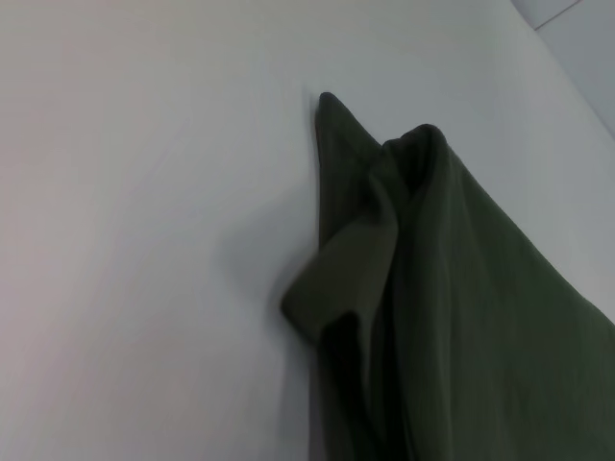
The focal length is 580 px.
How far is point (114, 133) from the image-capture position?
0.634ft

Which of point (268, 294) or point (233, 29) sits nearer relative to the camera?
point (268, 294)

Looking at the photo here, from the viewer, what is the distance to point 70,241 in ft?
0.538

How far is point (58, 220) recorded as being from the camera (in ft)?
0.538

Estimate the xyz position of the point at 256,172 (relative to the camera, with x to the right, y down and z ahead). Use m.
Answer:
(-0.018, -0.025, 0.240)

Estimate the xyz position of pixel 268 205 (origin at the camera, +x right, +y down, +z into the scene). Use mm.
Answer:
(-13, -12, 237)

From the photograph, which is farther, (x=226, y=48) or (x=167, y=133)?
(x=226, y=48)

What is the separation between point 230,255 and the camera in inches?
8.20

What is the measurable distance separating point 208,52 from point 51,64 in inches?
3.17

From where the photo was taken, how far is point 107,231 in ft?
0.572

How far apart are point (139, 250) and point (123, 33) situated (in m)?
0.089

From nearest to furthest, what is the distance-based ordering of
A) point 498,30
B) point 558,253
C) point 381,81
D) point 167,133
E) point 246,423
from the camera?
point 246,423 → point 167,133 → point 381,81 → point 558,253 → point 498,30

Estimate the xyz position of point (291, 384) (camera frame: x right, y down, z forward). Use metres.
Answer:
(-0.003, 0.052, 0.203)

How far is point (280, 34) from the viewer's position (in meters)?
0.308

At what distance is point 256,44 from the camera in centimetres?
28.5

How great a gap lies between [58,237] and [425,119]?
0.983ft

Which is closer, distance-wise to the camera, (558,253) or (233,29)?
(233,29)

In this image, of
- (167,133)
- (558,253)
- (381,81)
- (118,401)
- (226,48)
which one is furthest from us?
(558,253)

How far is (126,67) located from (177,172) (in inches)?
1.67

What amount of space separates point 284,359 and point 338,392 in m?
0.027

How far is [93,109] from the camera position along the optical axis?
19.1cm

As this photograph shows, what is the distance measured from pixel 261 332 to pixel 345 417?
45 millimetres

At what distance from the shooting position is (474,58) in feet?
1.872
